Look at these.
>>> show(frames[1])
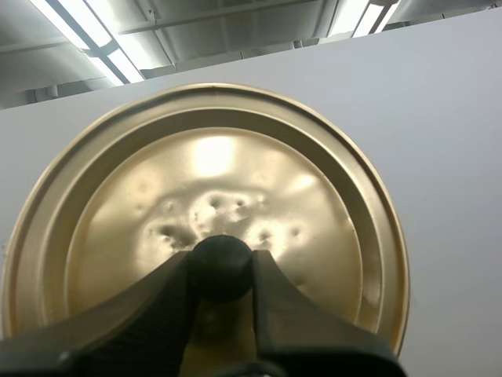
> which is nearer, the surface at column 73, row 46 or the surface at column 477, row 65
the surface at column 477, row 65
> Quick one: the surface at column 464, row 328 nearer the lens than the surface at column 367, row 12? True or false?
true
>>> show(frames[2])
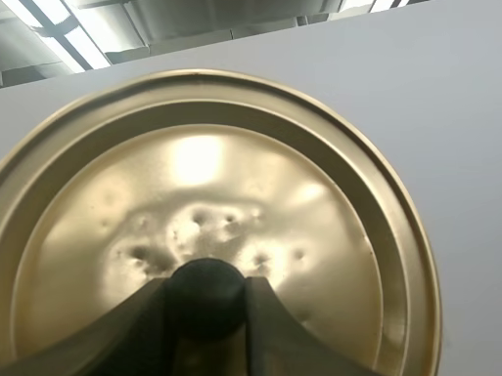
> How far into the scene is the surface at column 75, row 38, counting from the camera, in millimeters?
approx. 2000 mm
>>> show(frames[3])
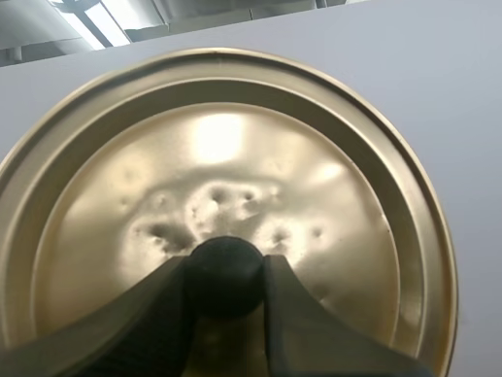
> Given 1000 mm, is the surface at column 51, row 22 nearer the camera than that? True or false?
false
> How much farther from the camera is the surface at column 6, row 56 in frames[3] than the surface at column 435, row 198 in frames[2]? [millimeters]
1924 mm
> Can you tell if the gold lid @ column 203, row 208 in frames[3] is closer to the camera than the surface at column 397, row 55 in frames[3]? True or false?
true
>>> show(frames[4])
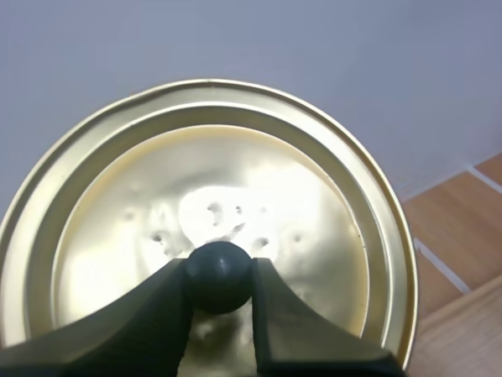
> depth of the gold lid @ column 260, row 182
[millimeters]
approx. 160 mm
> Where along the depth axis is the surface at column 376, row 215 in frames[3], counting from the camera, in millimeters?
approx. 155 mm
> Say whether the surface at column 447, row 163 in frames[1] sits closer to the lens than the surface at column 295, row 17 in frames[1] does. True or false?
true
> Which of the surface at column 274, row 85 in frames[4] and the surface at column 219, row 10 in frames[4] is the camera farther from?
the surface at column 274, row 85 in frames[4]
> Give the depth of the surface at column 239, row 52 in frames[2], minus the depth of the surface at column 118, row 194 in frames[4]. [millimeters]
299 mm
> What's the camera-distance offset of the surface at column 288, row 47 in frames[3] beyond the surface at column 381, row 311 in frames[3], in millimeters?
approx. 284 mm
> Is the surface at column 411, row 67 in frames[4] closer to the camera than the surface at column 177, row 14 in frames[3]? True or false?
true
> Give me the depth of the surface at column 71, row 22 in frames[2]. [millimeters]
approx. 1862 mm
